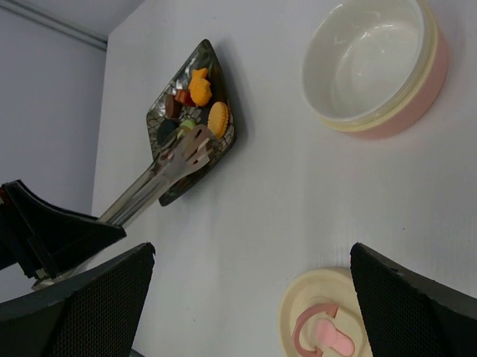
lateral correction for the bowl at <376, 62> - Right.
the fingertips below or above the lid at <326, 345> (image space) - Above.
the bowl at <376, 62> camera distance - 29.3 cm.
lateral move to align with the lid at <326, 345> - 6.6 cm to the right.
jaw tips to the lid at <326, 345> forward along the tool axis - 1.0 cm.
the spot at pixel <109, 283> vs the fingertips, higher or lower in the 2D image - Lower.
